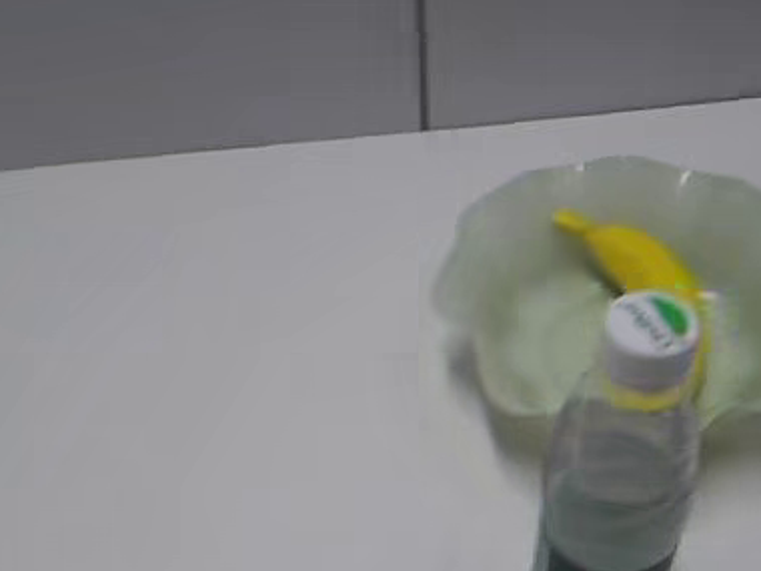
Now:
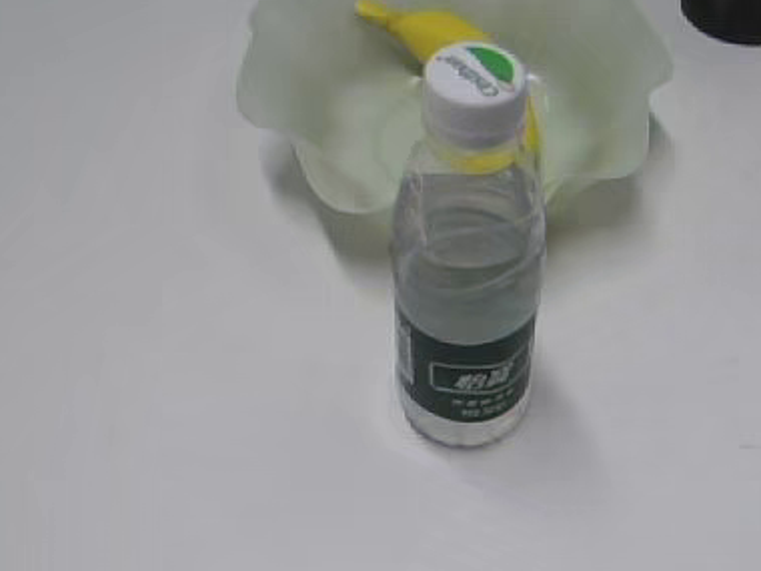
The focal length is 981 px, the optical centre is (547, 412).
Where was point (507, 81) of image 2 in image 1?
[681, 333]
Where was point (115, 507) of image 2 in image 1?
out of view
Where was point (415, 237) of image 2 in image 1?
[569, 458]
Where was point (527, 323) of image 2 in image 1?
[666, 559]
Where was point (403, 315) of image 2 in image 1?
[545, 530]
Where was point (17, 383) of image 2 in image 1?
[183, 530]
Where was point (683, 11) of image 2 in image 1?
out of view
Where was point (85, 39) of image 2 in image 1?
[309, 217]
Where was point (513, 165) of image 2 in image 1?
[674, 407]
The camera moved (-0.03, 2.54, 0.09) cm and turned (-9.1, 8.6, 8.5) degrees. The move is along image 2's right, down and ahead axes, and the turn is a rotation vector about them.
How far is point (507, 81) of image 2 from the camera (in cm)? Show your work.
In image 1: (681, 333)
Lens distortion: small
Corrected for the turn = (681, 333) rotated by (9.1, -8.6, -8.5) degrees = (510, 166)
Disparity in y = 166 - 81 = 85 px
Pixels from centre = 166 - 412 = -246 px
Depth = (focal length * move down - pixels from centre * move ahead) / disparity = (981 * 2.54 - (-246) * 0.09) / 85 = (2491.74 - (-22.14)) / 85 = 2513.88 / 85 = 29.6 cm
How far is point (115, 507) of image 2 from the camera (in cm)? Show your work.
In image 1: out of view, so can't triangulate
Depth ~ 39.3 cm
